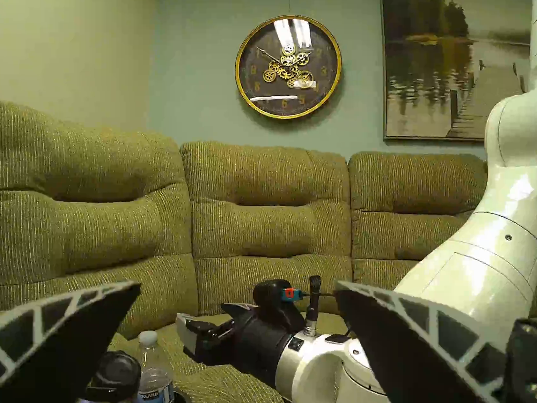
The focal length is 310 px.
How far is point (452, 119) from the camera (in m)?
1.48
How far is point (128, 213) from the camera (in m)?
0.94
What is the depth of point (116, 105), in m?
1.71
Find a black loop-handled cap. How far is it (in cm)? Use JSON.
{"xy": [116, 383], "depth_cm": 26.1}
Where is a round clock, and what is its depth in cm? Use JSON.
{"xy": [289, 59], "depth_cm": 169.8}
